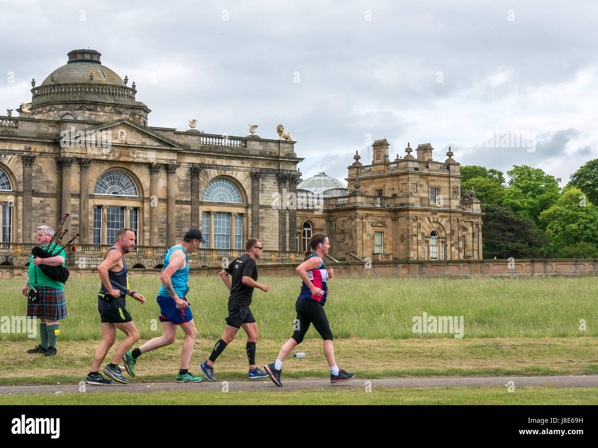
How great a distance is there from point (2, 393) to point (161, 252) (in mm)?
42533

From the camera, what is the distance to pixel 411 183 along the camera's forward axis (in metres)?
72.2

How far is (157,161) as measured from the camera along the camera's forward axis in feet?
190

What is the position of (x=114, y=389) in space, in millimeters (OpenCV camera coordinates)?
(-2618, 2347, 12503)

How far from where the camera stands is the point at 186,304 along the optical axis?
12.5 meters

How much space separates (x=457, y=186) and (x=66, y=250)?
3604 centimetres

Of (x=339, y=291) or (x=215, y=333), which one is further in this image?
(x=339, y=291)

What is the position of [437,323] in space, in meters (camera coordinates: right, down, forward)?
(3.33, 2.40, 21.26)

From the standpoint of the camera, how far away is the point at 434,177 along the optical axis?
74.1m

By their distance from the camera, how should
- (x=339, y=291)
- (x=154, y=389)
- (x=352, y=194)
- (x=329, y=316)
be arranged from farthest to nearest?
(x=352, y=194) > (x=339, y=291) > (x=329, y=316) > (x=154, y=389)

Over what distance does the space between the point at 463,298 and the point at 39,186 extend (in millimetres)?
35921

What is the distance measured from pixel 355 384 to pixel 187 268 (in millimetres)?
3046

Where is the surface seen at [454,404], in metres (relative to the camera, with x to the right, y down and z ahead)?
(1.85, 2.15, 10.50)

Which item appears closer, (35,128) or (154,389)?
(154,389)

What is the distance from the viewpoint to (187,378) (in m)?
13.1

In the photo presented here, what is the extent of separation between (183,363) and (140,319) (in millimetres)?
7891

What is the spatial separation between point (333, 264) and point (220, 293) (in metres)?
17.2

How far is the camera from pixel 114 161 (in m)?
56.4

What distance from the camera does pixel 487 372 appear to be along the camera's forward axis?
1461cm

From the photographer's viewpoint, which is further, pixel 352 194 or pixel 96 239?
pixel 352 194

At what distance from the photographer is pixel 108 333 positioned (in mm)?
12862

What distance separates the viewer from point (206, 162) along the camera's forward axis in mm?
60269
